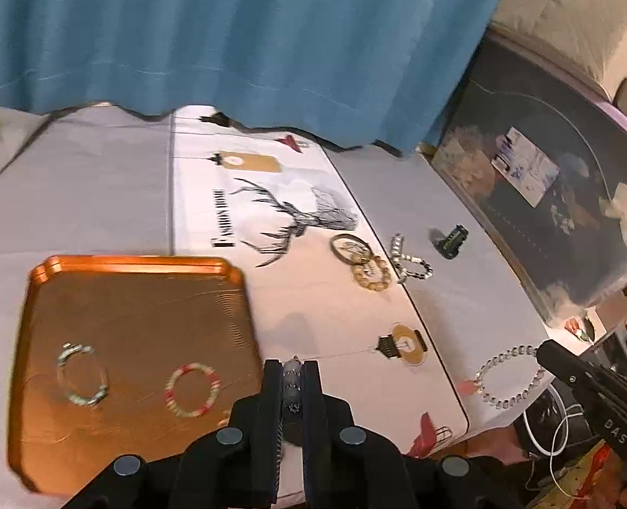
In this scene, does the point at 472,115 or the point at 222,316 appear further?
the point at 472,115

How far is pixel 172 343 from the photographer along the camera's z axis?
12.02 inches

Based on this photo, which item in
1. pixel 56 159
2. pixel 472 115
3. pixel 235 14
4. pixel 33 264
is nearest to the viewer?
pixel 33 264

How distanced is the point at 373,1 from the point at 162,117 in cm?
48.1

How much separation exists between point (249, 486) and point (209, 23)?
2.257ft

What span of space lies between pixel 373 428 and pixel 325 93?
0.606m

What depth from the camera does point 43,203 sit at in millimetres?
358

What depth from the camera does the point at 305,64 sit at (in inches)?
22.74

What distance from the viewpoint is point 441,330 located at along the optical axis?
45.4 cm

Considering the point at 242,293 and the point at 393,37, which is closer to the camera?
the point at 242,293

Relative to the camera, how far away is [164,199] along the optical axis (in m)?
0.443

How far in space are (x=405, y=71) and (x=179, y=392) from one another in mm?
714

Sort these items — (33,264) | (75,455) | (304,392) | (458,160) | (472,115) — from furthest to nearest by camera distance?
1. (458,160)
2. (472,115)
3. (33,264)
4. (75,455)
5. (304,392)

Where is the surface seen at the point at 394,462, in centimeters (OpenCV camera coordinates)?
(2.0, 4.8, 6.6)

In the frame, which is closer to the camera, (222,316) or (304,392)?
(304,392)

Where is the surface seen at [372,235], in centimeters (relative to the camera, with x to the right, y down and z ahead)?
(9.9, -3.3, 55.4)

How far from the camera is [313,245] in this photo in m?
0.483

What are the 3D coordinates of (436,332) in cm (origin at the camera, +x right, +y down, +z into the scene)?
(17.7, 10.8, 44.8)

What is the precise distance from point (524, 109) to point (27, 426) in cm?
95.9

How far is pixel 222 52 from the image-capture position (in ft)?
1.852

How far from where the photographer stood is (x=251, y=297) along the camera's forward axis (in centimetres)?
38.0

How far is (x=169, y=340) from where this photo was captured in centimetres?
30.5

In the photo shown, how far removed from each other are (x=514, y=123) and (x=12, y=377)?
3.087 ft
